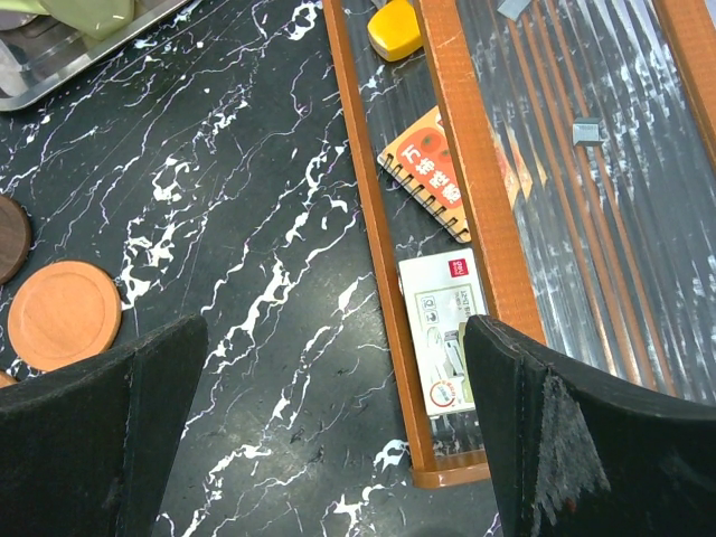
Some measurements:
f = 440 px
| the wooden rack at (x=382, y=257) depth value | 13.0 inches. |
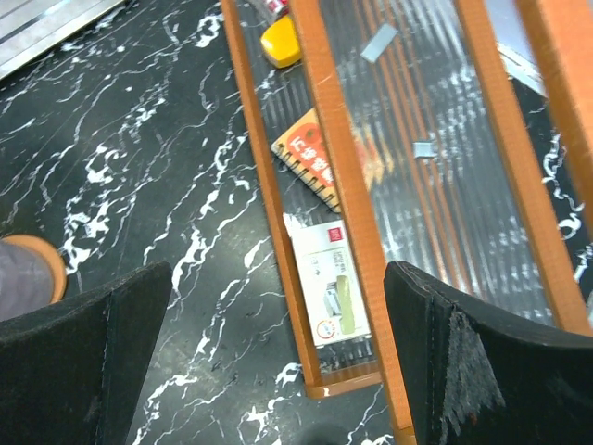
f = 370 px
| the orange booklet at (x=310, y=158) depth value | 15.2 inches. |
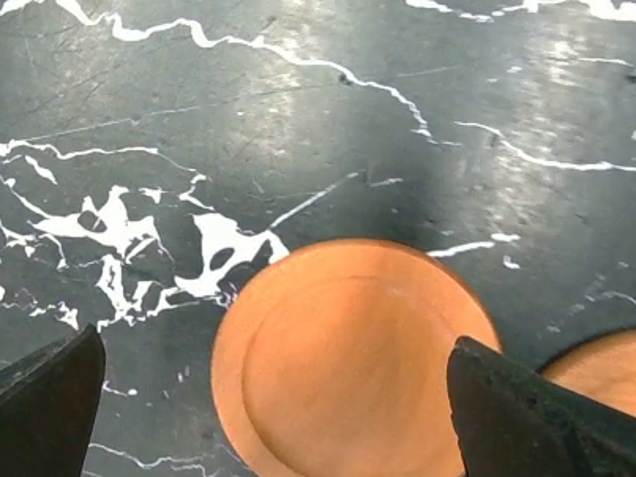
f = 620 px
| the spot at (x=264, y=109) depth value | 7.2 inches. |
